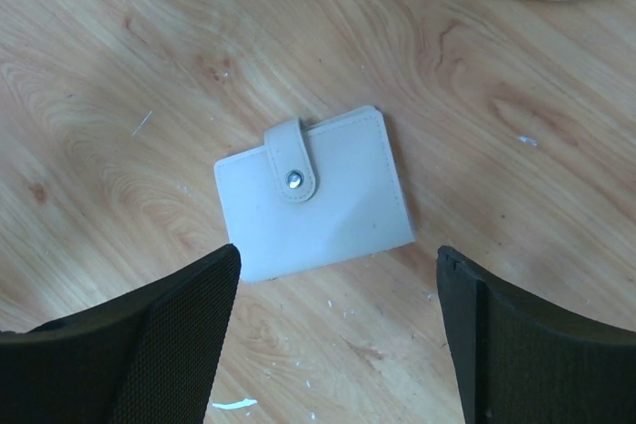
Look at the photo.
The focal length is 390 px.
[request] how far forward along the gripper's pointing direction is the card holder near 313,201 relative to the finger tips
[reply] 57 mm.
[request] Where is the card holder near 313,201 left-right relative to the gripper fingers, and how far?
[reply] Left by 16 mm.
